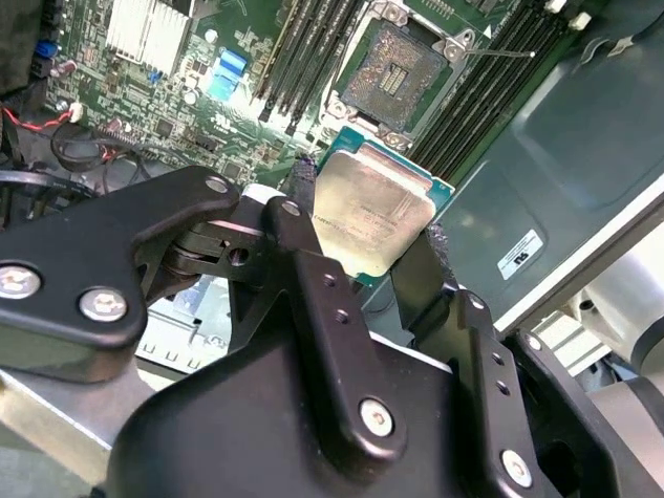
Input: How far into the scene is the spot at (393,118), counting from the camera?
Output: 0.301 m
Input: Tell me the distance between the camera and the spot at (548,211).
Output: 0.231 m
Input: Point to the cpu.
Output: (377,207)
